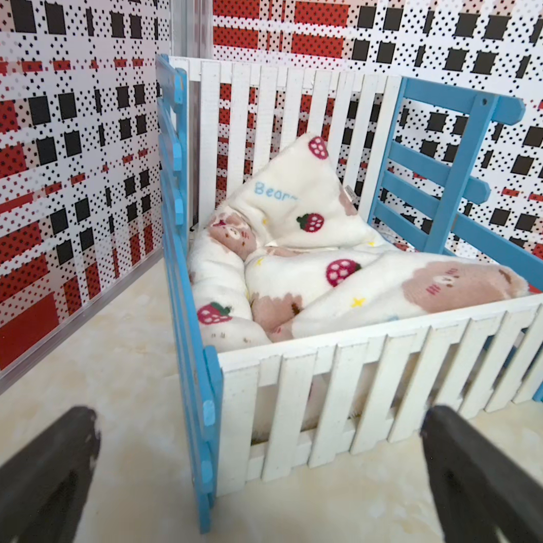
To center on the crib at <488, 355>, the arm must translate right.
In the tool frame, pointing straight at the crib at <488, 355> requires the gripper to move down.
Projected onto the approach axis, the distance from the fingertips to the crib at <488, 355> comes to 11.4 cm.
